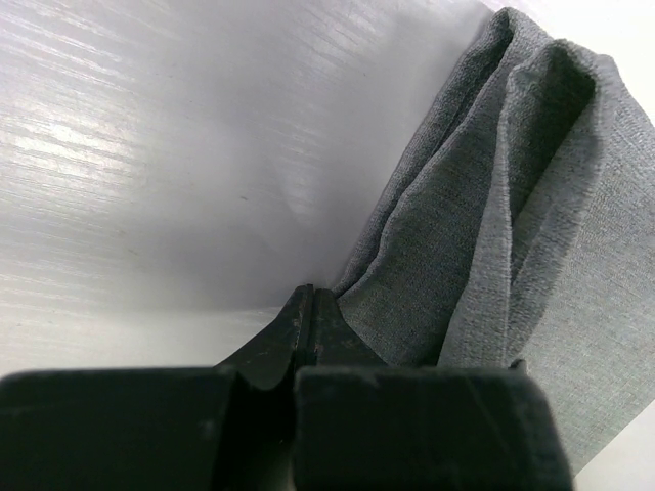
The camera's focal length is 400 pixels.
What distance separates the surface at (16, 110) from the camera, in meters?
About 0.099 m.
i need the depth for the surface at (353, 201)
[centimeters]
About 13.6 cm.
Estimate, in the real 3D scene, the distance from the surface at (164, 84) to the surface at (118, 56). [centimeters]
About 1.2 cm.
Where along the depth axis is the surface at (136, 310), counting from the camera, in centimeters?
About 13.5 cm.
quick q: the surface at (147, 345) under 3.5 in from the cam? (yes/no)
No.
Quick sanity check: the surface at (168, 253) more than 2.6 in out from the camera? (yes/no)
Yes.
